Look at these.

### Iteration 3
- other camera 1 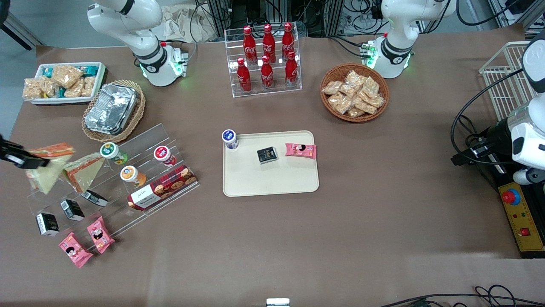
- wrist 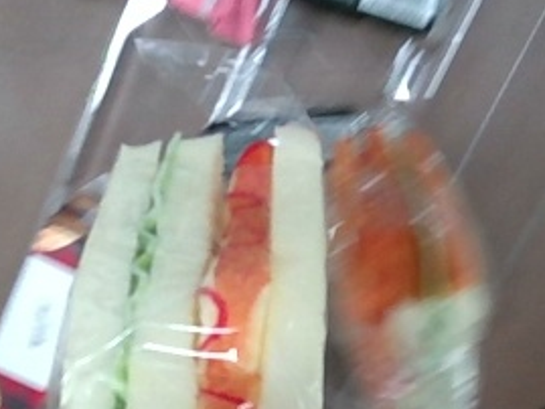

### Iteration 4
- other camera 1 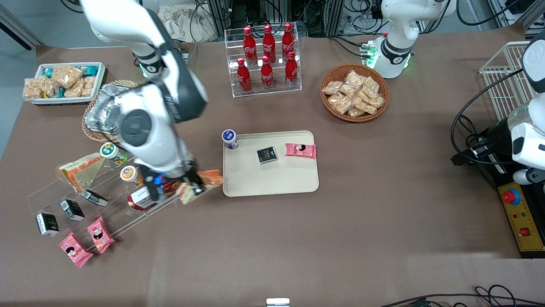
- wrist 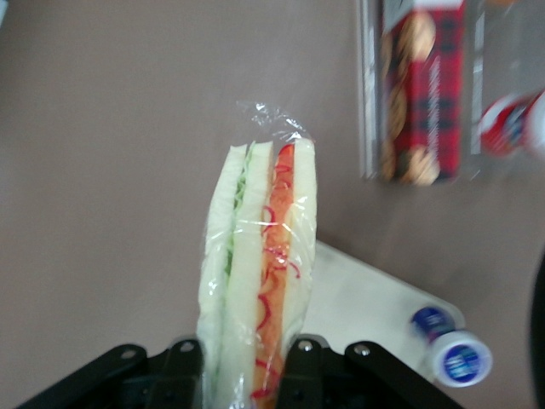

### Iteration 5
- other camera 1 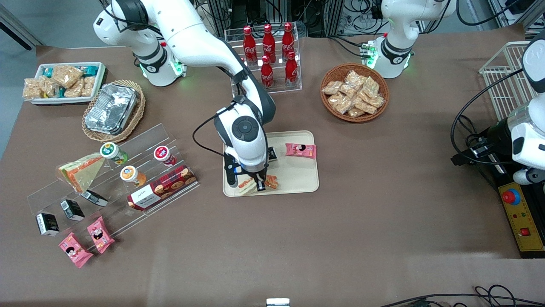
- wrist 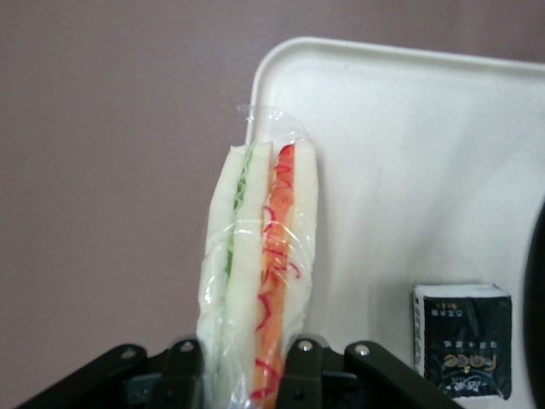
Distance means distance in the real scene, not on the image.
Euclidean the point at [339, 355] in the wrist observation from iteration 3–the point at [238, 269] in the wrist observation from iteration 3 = 35.5 cm.
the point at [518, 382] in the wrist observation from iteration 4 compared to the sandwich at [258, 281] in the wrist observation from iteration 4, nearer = The sandwich at [258, 281] in the wrist observation from iteration 4.
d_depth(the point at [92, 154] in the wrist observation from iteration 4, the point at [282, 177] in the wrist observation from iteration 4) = 23.9 cm.
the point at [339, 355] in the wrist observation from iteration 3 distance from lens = 49.7 cm.
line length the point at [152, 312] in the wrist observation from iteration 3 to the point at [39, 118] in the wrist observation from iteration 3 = 40.1 cm.
